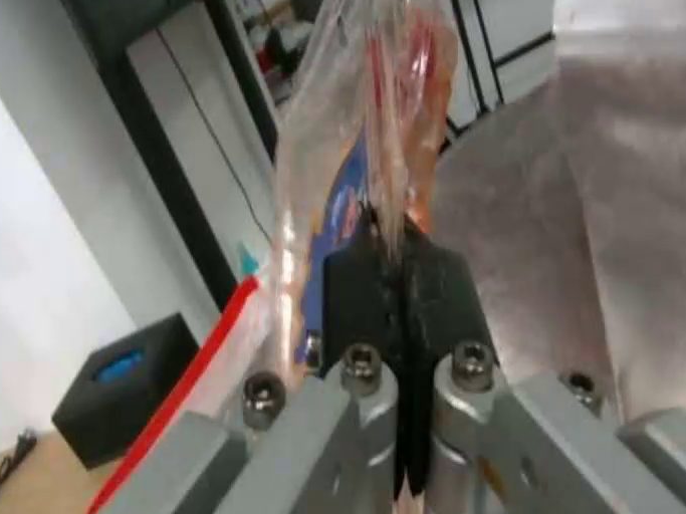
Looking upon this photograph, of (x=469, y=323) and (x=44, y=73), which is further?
(x=44, y=73)

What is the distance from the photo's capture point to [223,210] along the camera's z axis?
1.143 metres

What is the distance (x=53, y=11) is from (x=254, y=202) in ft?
1.911

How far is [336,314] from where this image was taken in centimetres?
10.8

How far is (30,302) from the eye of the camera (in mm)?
837

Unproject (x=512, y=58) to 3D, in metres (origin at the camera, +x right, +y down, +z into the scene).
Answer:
(0.964, -0.850, 2.765)

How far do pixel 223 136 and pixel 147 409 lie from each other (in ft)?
2.058

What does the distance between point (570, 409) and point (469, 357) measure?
0.070 ft

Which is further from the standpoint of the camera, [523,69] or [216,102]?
[523,69]

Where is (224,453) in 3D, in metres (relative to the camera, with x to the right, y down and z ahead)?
(-0.019, 0.023, 0.077)

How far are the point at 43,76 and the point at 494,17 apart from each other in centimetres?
252.6

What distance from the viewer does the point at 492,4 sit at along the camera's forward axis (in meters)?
2.725

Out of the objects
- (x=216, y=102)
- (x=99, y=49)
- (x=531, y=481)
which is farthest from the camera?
(x=216, y=102)

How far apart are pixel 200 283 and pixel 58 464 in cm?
35.5

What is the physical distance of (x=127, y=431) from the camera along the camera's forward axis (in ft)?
2.467

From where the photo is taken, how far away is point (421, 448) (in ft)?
0.335

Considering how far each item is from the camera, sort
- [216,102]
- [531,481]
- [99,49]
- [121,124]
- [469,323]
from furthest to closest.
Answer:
[216,102] → [121,124] → [99,49] → [469,323] → [531,481]

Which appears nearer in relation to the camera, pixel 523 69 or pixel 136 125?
pixel 136 125

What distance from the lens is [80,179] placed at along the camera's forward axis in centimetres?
79.6

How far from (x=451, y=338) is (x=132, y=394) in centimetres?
72.0

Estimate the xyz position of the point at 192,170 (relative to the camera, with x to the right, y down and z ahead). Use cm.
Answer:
(-32.9, -14.3, 106.1)

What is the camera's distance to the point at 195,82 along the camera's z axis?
114.4 centimetres

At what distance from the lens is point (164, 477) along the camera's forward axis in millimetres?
72
